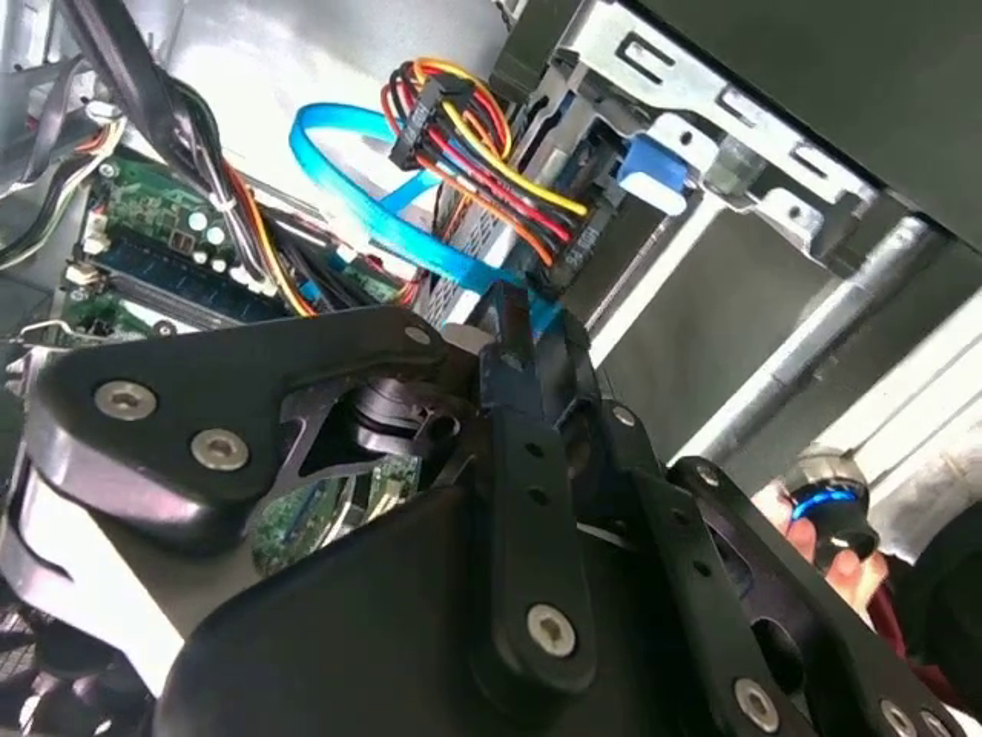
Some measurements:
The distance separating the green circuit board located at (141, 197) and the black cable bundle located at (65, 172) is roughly 3.1cm.
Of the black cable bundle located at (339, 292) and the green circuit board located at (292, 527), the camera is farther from the green circuit board.
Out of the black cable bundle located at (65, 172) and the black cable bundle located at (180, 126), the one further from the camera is the black cable bundle located at (65, 172).
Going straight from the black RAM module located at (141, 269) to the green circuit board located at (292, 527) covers 20.0cm.
